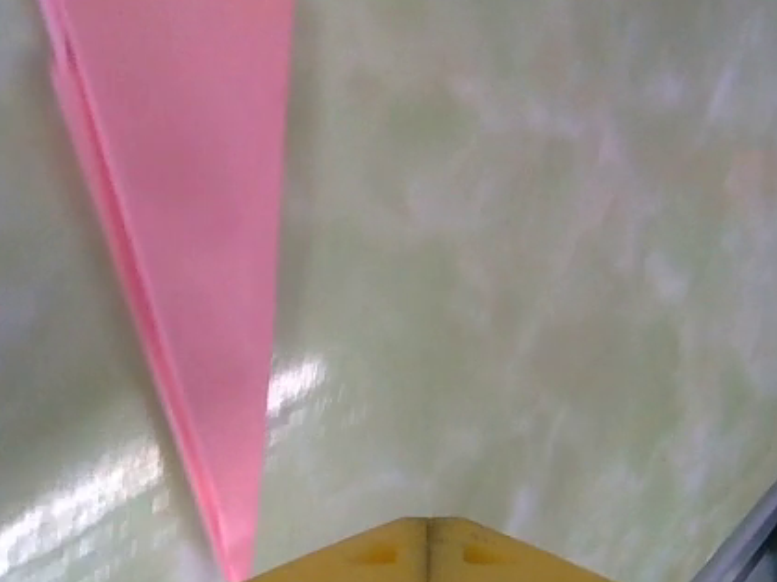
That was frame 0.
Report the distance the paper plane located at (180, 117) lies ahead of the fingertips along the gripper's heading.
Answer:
5.0 cm
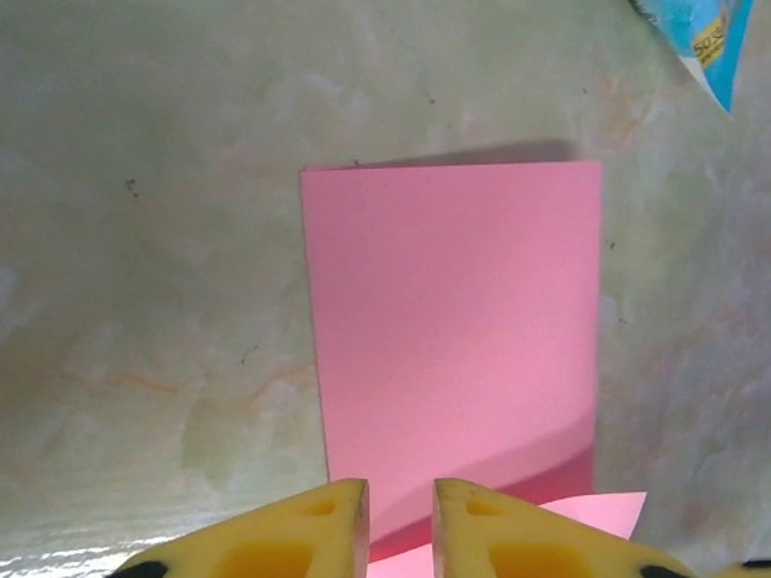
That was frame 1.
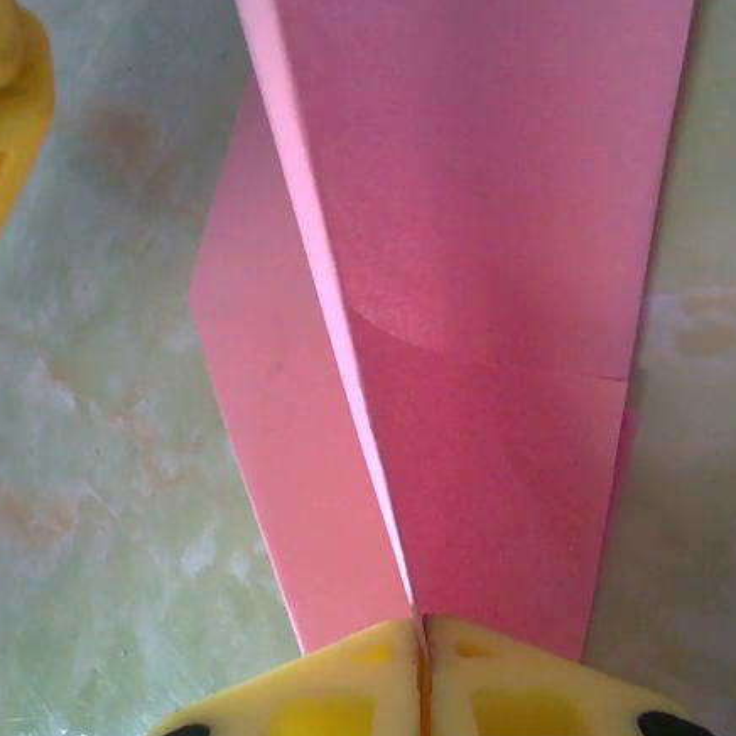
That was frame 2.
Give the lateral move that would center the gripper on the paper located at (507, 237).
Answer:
1.4 cm right
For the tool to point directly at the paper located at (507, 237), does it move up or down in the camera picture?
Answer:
Up
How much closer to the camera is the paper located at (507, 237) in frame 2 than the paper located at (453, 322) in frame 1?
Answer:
5.6 cm
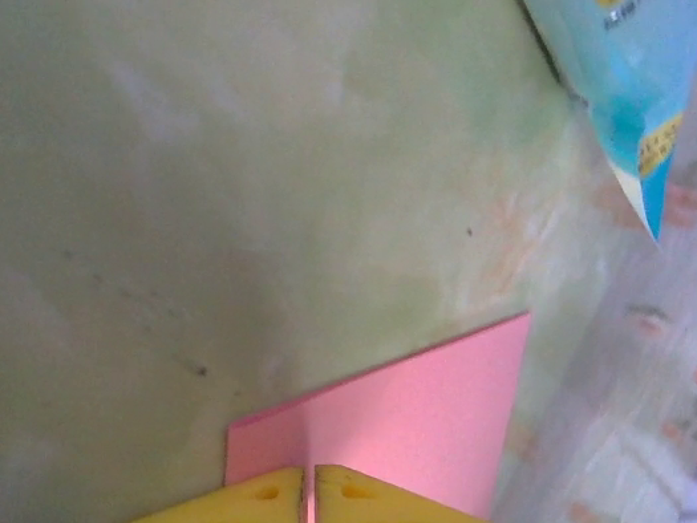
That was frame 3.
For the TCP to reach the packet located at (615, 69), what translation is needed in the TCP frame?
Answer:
5.6 cm right, then 6.2 cm up, then 3.6 cm forward
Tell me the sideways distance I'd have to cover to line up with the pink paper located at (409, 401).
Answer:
2.1 cm right
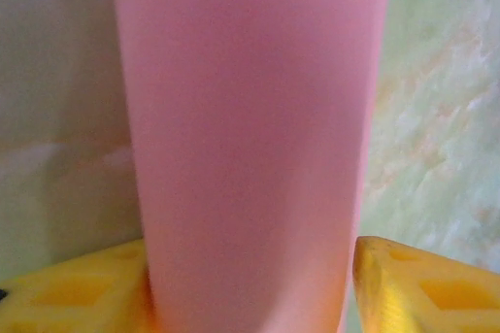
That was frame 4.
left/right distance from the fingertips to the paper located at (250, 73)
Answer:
0.2 cm left
